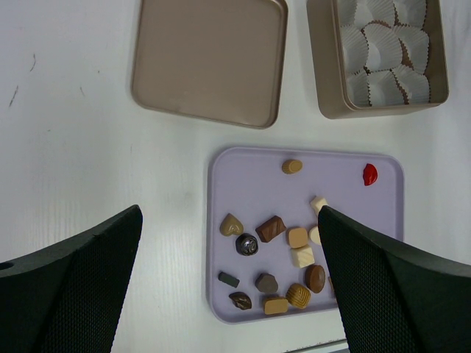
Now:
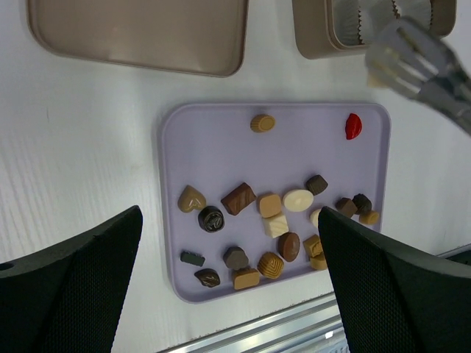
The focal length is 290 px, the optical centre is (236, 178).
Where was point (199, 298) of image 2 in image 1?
[232, 320]
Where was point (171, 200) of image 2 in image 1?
[214, 224]
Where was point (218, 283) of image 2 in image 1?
[250, 307]
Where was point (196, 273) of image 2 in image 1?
[230, 295]
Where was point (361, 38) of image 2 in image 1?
[371, 103]
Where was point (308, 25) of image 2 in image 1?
[328, 92]
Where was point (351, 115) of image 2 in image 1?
[367, 164]
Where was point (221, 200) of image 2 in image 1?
[256, 229]
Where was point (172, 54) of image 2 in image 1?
[224, 110]
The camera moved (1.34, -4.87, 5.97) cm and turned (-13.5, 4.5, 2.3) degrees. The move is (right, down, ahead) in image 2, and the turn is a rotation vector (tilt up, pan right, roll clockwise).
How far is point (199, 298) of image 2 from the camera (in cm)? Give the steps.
In image 1: (232, 320)
Lens distortion: small
Without the rotation = (232, 320) rotated by (13.5, -4.5, -2.3) degrees = (214, 244)
Shift in y = 244 - 298 = -54 px
Pixels from centre = 244 - 178 = 66 px
Depth = (focal length · move down - pixels from centre · move ahead) / shift = (290 · (-4.87) - 66 · 5.97) / (-54) = (-1412.3 - 394.02) / (-54) = -1806.32 / (-54) = 33.5 cm
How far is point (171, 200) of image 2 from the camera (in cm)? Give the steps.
In image 1: (214, 224)
Lens distortion: small
Without the rotation = (214, 224) rotated by (13.5, -4.5, -2.3) degrees = (192, 157)
Shift in y = 157 - 200 = -43 px
Pixels from centre = 157 - 178 = -21 px
Depth = (focal length · move down - pixels from centre · move ahead) / shift = (290 · (-4.87) - (-21) · 5.97) / (-43) = (-1412.3 - (-125.37)) / (-43) = -1286.93 / (-43) = 29.9 cm
